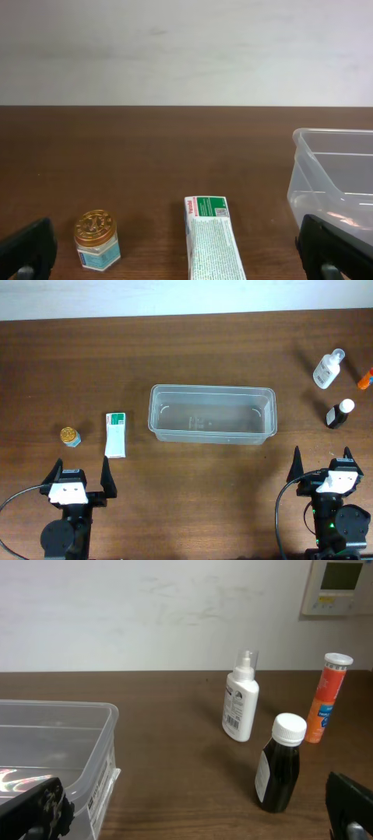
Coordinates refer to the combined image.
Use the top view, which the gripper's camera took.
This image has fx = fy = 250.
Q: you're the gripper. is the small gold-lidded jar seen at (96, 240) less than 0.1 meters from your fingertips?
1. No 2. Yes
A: 1
